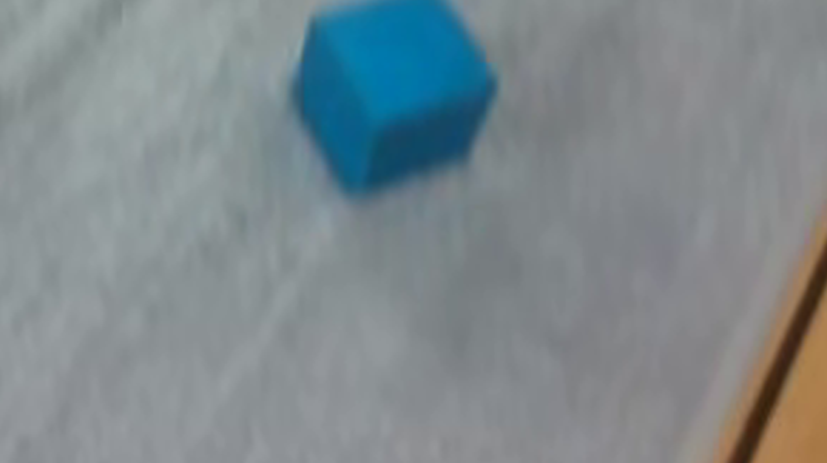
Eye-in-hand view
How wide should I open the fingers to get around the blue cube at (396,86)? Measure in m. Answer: I'd say 0.055 m.
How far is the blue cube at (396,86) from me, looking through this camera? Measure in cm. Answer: That's 48.1 cm.
